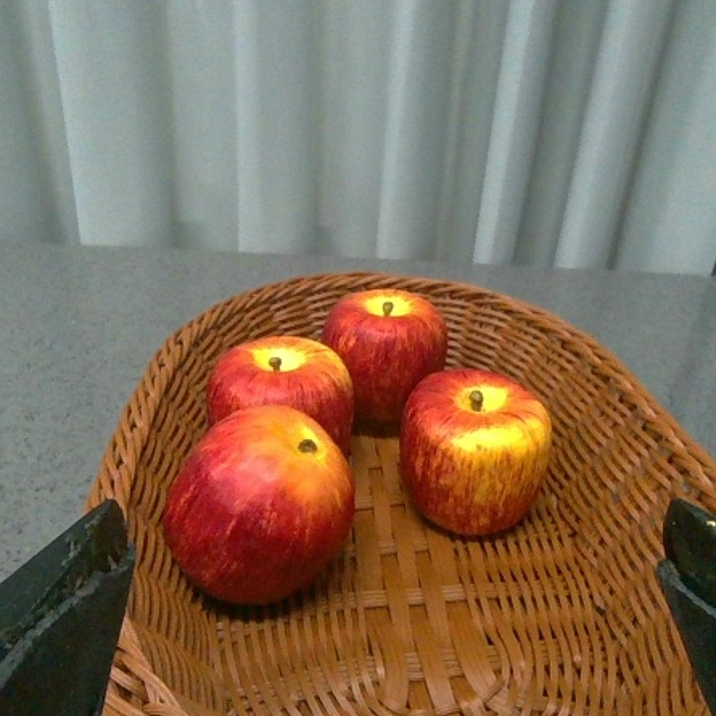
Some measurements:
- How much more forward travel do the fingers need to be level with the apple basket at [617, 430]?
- About 17.4 cm, forward only.
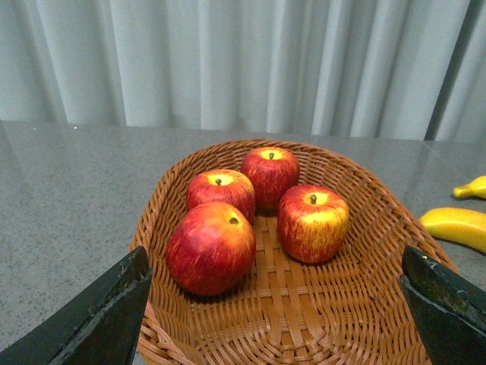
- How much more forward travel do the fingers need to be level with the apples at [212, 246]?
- About 9.2 cm, forward only.
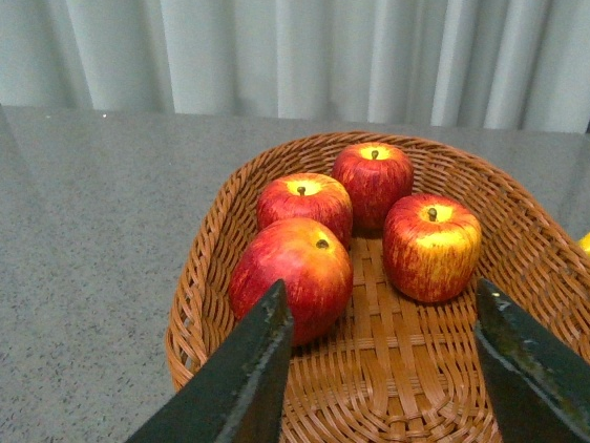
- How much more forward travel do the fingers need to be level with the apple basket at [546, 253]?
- About 14.7 cm, forward only.
